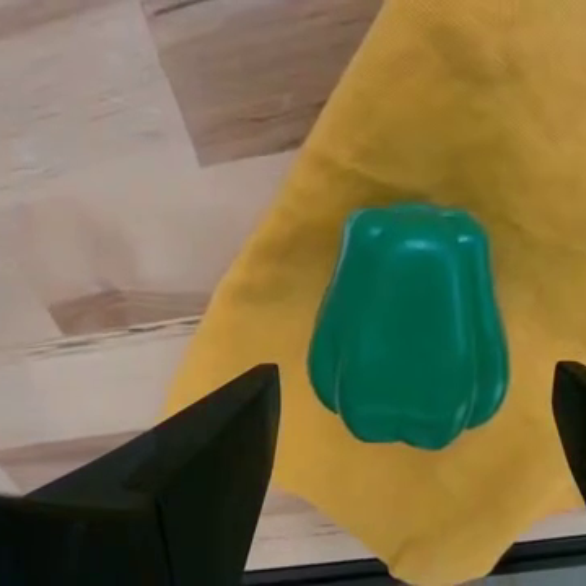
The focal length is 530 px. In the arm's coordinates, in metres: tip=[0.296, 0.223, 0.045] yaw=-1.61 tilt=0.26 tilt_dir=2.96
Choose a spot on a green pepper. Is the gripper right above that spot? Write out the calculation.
Green pepper: at (409, 345)
Spot straight below the gripper: (422, 380)
Error right in the image ≈ -0.003 m
Error up in the image ≈ 0.005 m
Image right, in the arm's axes = (cos(yaw), sin(yaw)) = (cos(-1.61), sin(-1.61)) = (-0.039, -0.999)
Image up, in the arm's axes = (-sin(yaw), cos(yaw)) = (0.999, -0.039)
Move = error right × image right + error up × image up = -0.003 × (-0.039, -0.999) + 0.005 × (0.999, -0.039) = (0.005, 0.003) m
Goal = tip + move = (0.296, 0.223) + (0.005, 0.003) = (0.301, 0.226) m
Length of the move = √(0.005² + 0.003²) = 0.006 m
Lined up (within 0.02 m)? 0.006 < 0.02, so yes
